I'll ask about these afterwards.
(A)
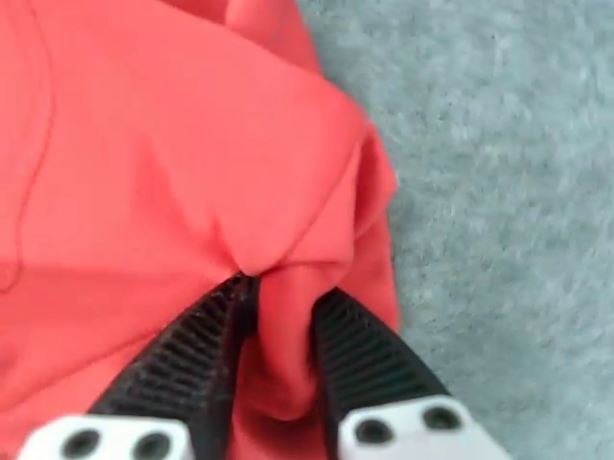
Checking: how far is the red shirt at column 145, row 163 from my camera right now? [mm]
133 mm
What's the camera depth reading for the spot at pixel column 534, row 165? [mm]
145 mm
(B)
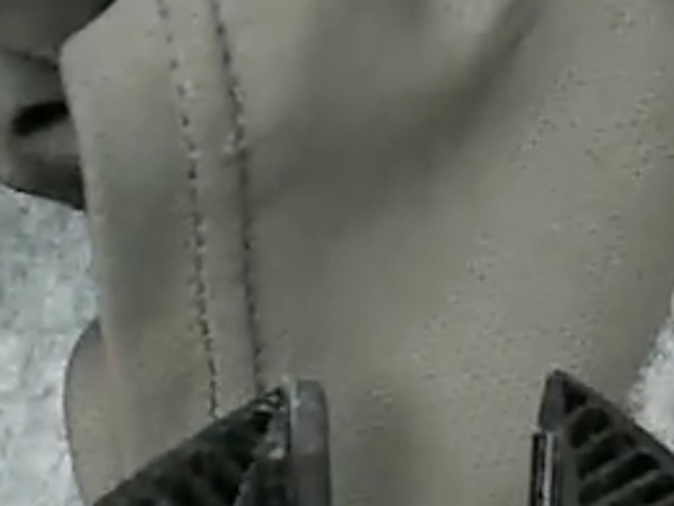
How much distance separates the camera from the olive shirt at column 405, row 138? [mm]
133 mm
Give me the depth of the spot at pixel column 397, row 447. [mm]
145 mm
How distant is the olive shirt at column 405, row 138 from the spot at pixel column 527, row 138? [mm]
19 mm
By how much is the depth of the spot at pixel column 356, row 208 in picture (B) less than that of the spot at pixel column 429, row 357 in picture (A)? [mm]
26 mm
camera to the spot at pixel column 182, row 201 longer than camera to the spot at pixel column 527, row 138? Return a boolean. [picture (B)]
False
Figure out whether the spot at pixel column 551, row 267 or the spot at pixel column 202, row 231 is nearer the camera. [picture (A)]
The spot at pixel column 202, row 231
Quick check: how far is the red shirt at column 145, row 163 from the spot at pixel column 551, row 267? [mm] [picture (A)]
141 mm
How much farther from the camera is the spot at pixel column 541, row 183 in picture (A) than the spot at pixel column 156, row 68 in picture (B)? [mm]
28 mm
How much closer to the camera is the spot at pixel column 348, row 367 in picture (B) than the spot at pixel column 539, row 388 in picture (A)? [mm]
25 mm
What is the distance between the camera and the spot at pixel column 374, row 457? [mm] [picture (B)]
144 mm
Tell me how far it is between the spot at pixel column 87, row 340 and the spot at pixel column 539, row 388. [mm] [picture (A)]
162 mm
